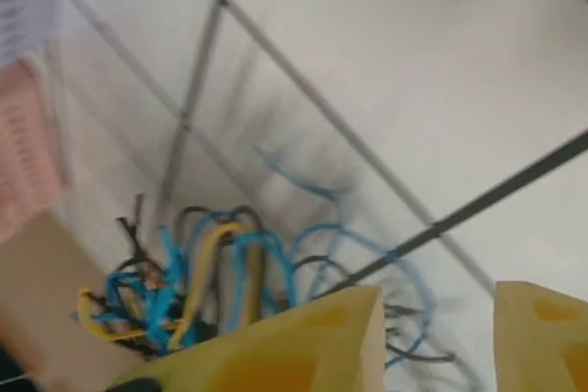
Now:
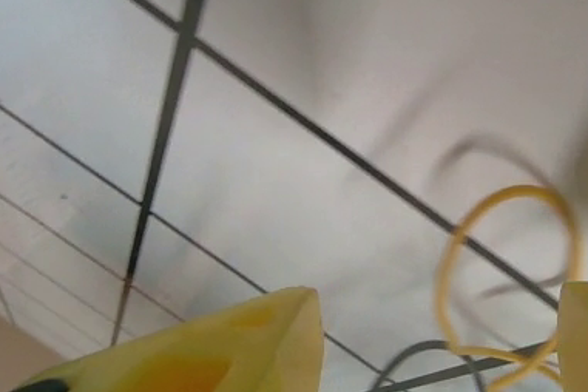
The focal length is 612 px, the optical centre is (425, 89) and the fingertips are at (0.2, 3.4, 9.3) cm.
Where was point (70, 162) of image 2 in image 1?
[141, 86]
